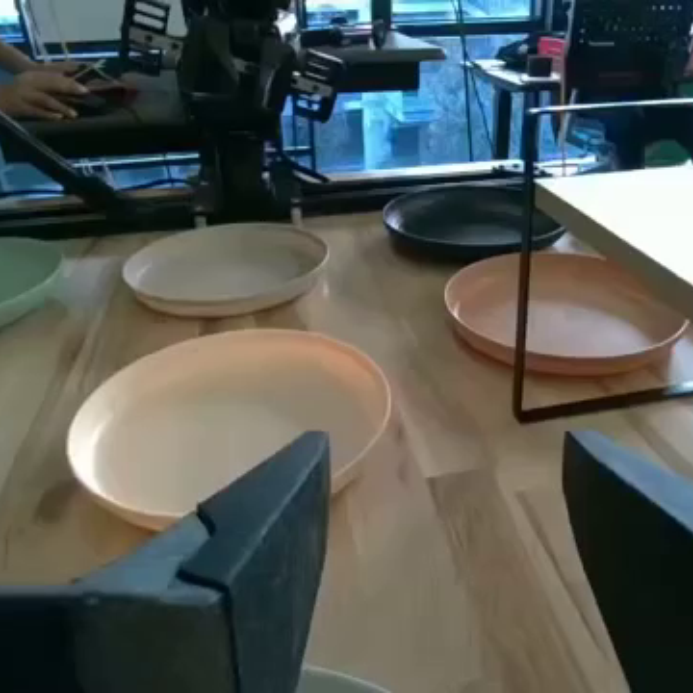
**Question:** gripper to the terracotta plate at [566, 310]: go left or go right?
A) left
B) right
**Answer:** B

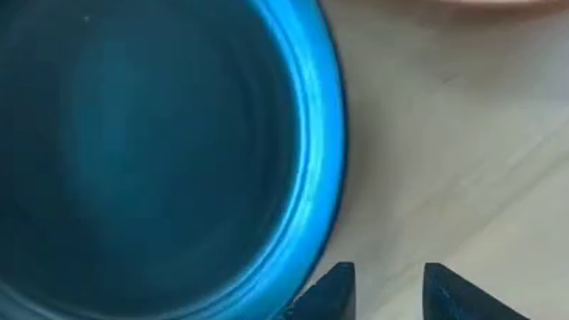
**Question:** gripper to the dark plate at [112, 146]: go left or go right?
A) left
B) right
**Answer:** A

